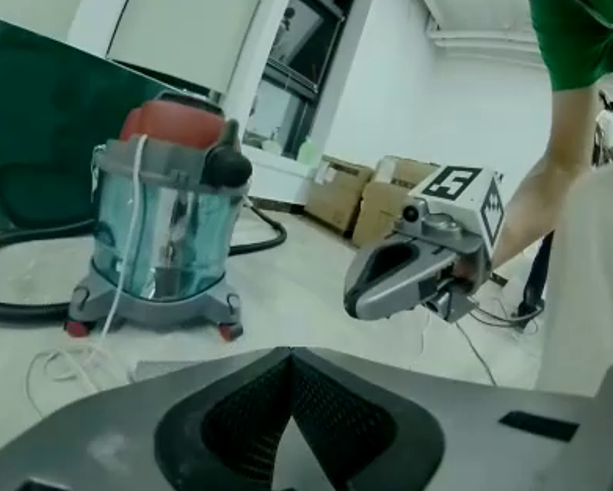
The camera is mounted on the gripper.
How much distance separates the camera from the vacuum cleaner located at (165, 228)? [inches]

14 in

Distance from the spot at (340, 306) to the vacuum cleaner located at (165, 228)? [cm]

61 cm

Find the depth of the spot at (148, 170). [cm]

30 cm

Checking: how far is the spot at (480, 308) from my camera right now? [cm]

118 cm

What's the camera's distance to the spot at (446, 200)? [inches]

9 in

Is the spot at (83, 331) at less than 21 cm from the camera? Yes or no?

no

